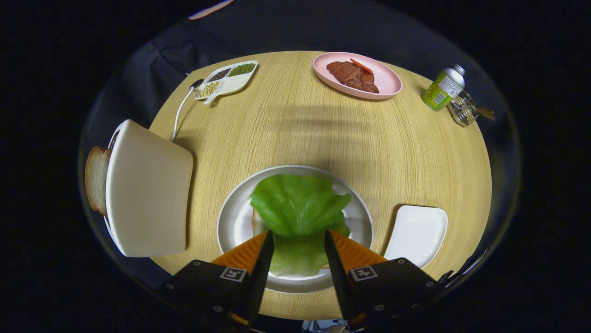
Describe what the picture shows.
A two-fingered gripper is at a leafy green piece over a plate on a wooden table, with a toaster-like white appliance, a plate of food, a bottle and small trays around it.
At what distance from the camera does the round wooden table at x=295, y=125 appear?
approximately 24.1 cm
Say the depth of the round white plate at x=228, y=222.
approximately 18.5 cm
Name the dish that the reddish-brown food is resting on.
the pink plate
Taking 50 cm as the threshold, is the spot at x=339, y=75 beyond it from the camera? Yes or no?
no
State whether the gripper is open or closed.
The gripper is partly open, with a gap between its two fingers.
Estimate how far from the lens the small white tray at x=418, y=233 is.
approximately 17.0 cm
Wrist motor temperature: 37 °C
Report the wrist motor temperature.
37 °C
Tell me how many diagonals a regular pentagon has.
A regular pentagon has five diagonals.
